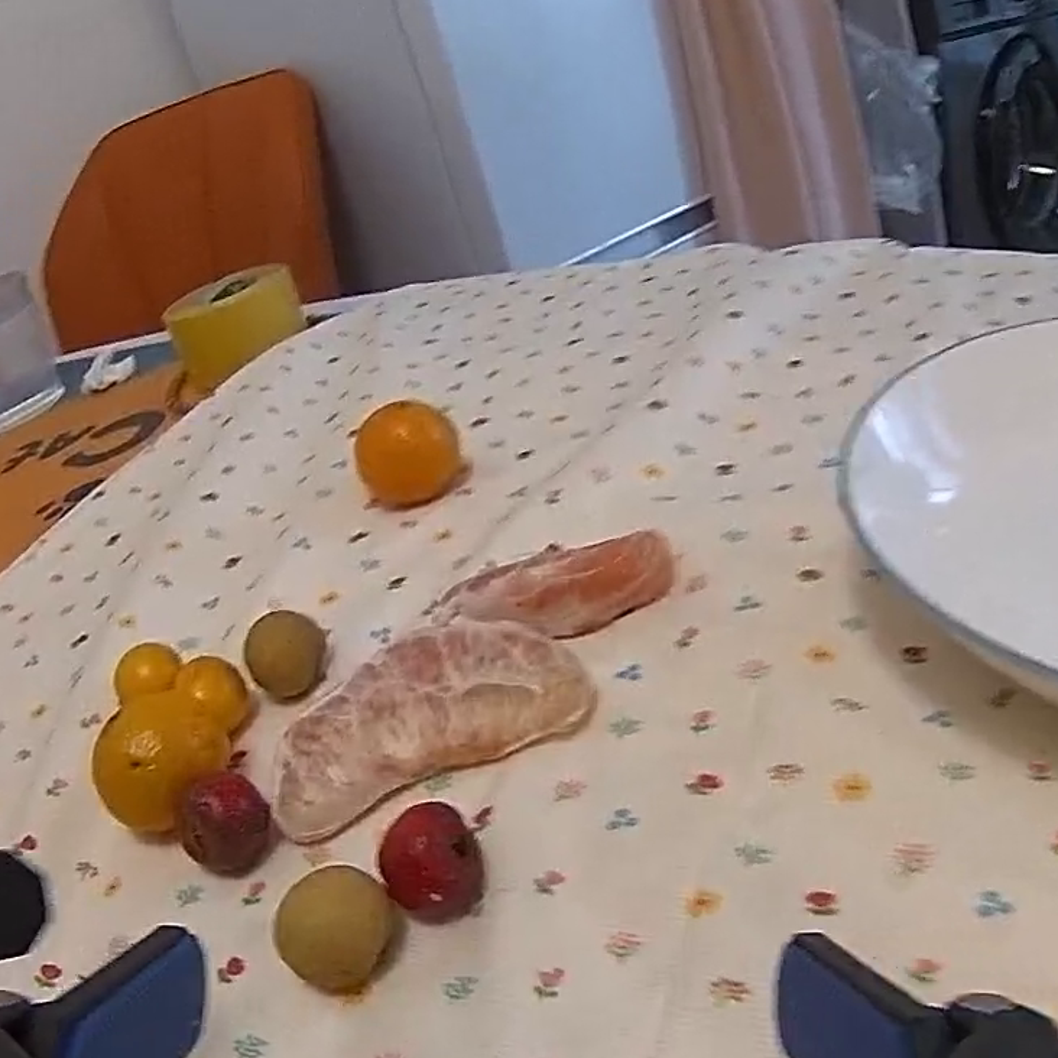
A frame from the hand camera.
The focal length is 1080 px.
Moving straight at a fixed speed, which of the yellow tape roll or the small yellow-brown round fruit at (331, 928) would take the camera more seconds to touch?
the yellow tape roll

If the gripper traveled in a straight line from the camera to each object, which trip would be longer, the yellow tape roll or the small yellow-brown round fruit at (331, 928)?
the yellow tape roll

